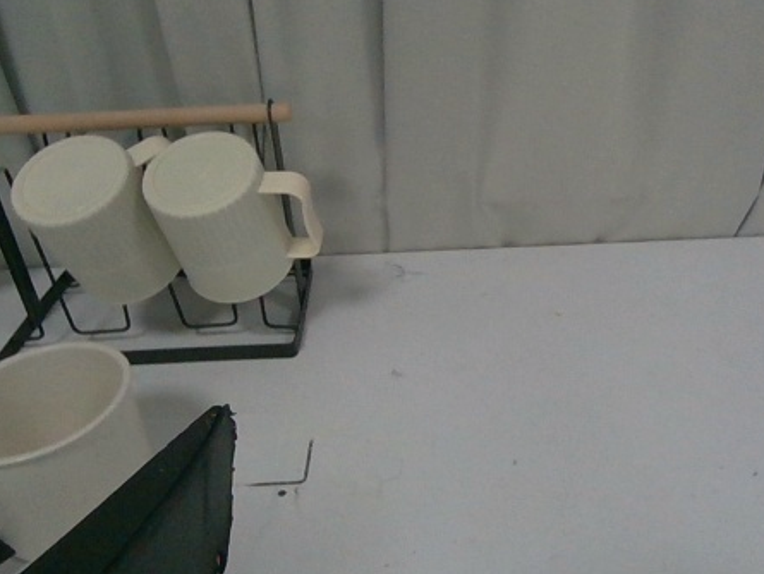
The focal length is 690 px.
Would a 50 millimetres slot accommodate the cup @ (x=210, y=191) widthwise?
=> No
